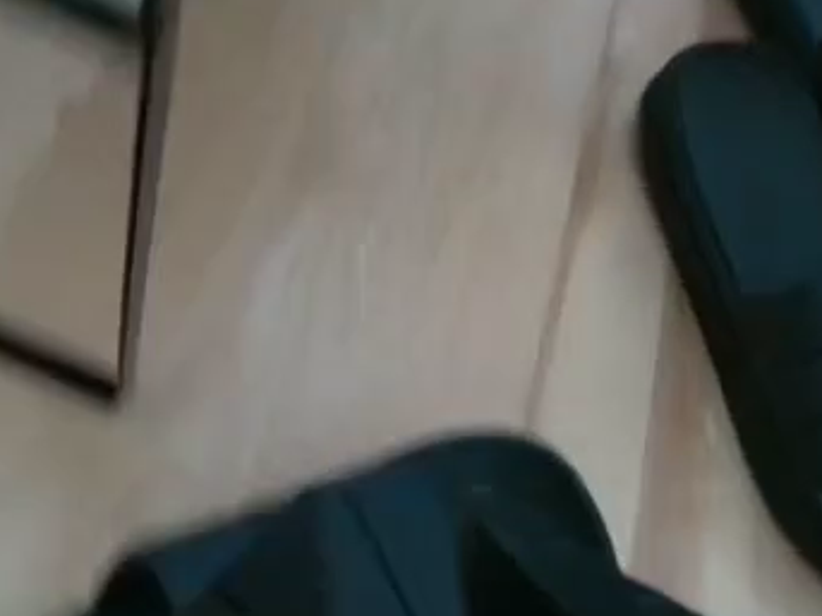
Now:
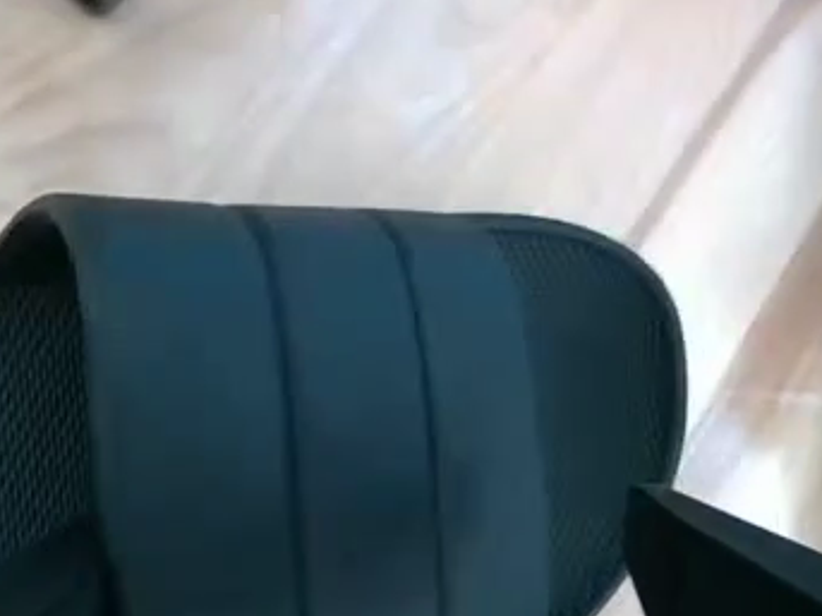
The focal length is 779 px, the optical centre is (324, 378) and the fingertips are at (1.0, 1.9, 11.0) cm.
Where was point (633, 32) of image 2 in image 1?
[470, 296]
